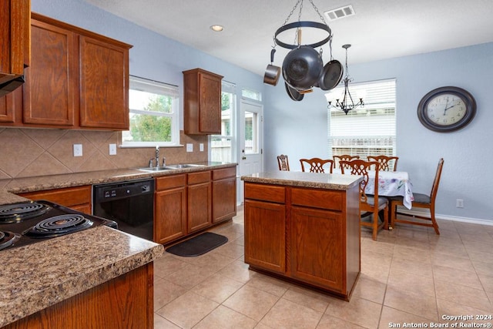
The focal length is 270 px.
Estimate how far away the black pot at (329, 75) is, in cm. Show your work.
Edge pixels: (337, 60), (326, 91)
Actual span ≈ 32.8 cm
Span in the image = √((337 − 326)² + (91 − 60)²) = 33 px
Depth = focal length × actual span / span in the image = 270 × 32.8 / 33 = 268.4 cm
